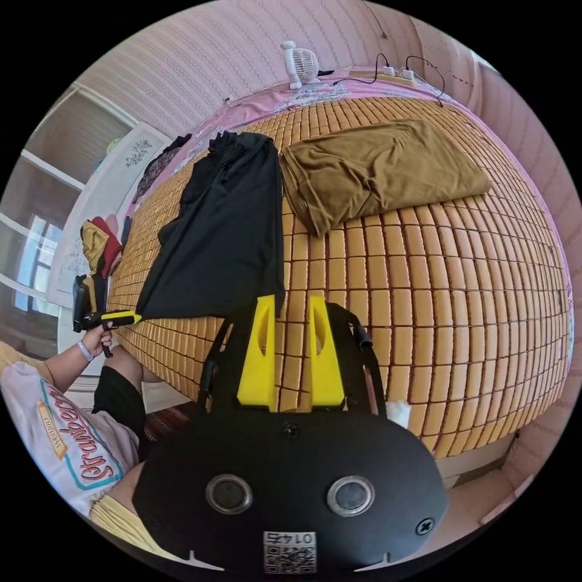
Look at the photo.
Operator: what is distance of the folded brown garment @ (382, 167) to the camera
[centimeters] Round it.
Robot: about 19 cm
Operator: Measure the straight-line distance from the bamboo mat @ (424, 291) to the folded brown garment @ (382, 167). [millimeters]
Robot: about 195 mm
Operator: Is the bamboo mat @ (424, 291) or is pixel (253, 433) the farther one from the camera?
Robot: the bamboo mat @ (424, 291)
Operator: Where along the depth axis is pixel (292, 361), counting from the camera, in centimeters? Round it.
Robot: about 20 cm
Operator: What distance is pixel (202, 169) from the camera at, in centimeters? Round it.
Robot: about 44 cm
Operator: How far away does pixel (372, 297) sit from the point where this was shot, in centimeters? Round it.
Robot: about 18 cm
